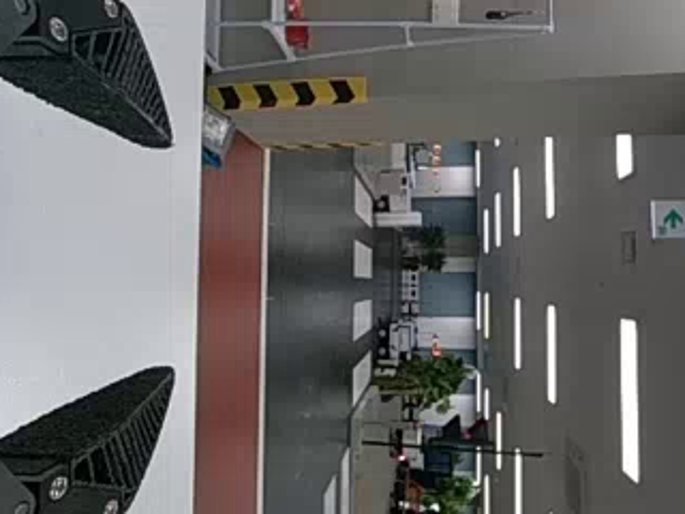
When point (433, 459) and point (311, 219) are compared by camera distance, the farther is point (433, 459).
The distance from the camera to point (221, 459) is 251cm.
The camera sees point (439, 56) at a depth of 207cm.
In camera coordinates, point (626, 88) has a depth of 203cm.
